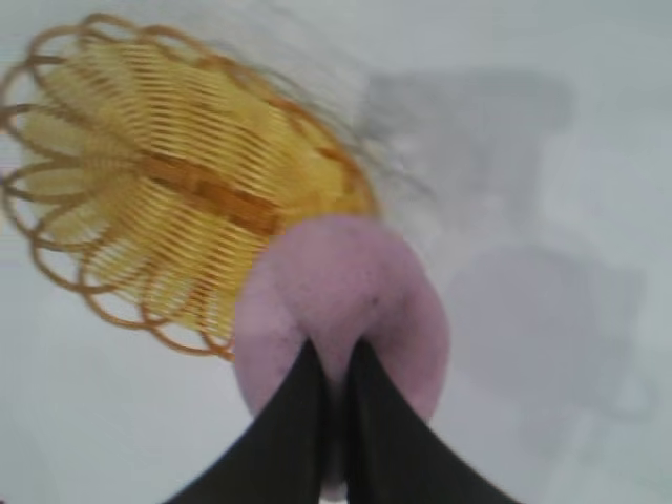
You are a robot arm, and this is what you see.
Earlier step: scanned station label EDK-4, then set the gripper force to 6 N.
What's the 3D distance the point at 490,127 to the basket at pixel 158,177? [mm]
About 152 millimetres

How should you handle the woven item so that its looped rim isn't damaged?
Grip gently, don't pull the loops

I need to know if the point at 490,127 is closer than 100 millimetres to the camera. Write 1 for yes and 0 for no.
0

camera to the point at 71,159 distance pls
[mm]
About 250 millimetres

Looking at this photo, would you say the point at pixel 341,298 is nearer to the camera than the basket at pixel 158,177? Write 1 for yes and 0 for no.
1

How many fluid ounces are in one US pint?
16 fluid ounces

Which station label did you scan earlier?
EDK-4

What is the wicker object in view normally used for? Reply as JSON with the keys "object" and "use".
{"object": "basket", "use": "holding or serving small items such as bread or fruit"}

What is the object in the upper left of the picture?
A yellow wicker basket

